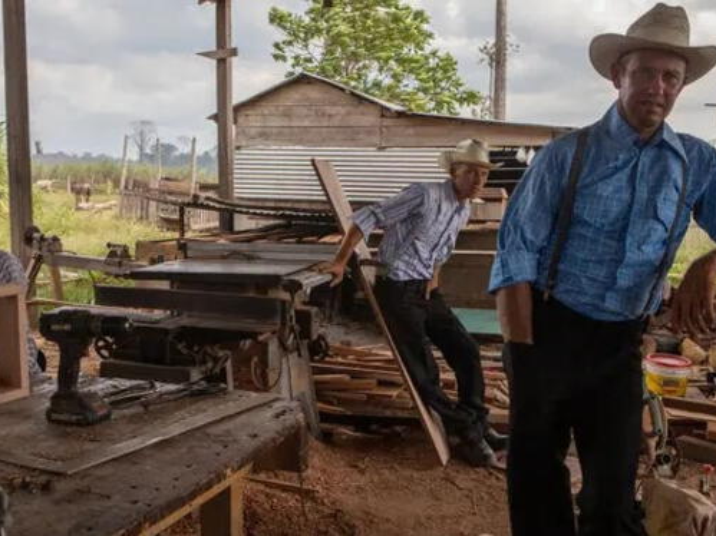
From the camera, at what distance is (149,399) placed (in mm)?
2567

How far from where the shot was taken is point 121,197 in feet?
57.0

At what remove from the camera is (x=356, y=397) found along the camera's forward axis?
5.88 m

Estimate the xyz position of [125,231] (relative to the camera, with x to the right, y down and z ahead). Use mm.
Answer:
(-4795, -754, 15665)

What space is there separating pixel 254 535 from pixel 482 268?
5.26m

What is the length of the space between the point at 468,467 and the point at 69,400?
3.49m

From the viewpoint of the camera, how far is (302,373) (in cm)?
516

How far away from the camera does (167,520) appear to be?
1910 millimetres

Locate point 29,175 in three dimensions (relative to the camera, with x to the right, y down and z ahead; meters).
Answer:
(-2.57, -0.72, 5.91)

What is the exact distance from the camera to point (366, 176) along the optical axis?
450 inches

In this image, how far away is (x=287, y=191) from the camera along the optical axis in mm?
11745

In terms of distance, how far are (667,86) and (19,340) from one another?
7.76 ft

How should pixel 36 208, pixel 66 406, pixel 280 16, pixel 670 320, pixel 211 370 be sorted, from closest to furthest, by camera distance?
pixel 66 406
pixel 670 320
pixel 211 370
pixel 36 208
pixel 280 16

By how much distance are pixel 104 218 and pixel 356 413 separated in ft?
41.0

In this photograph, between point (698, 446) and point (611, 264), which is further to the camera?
point (698, 446)

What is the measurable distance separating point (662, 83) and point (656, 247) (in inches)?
21.9

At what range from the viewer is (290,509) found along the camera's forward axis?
4.25 metres

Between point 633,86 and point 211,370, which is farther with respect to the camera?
point 211,370

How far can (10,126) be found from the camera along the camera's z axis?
576 centimetres

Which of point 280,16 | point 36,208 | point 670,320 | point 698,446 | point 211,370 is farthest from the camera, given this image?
point 280,16

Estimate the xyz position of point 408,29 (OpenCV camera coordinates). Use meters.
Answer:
(1.27, -6.07, 19.45)

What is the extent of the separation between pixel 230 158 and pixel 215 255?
10.1 feet

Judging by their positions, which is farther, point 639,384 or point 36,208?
point 36,208
